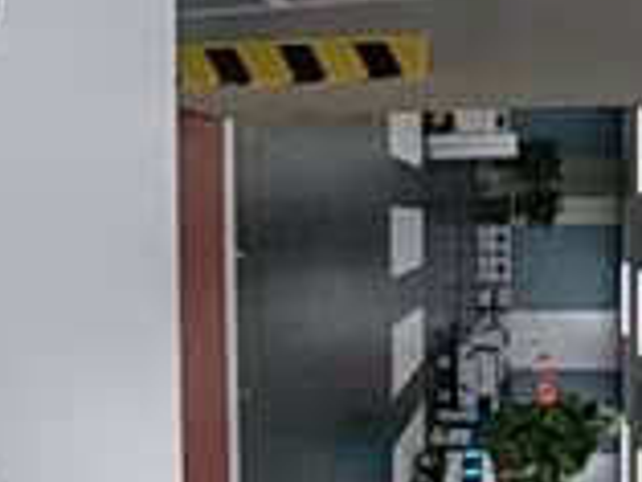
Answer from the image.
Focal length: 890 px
<question>Does the camera see pixel [251, 406] at a greater distance than pixel [410, 42]? (Y/N)</question>
<answer>Y</answer>
<question>Which is the more faraway one, pixel [96, 136] or pixel [312, 365]?</question>
<answer>Pixel [312, 365]</answer>
<question>Is pixel [120, 38] or is pixel [247, 451] the farther one from the camera?</question>
<answer>Pixel [247, 451]</answer>
<question>What's the distance between pixel [247, 451] and pixel [292, 18]?</question>
<answer>1.95 m</answer>
<question>the camera and pixel [292, 18] more than 5 m apart? (Y/N)</question>
<answer>N</answer>
<question>How far are pixel [312, 365] and pixel [251, 406] from each other?</question>
<answer>1.00 m</answer>
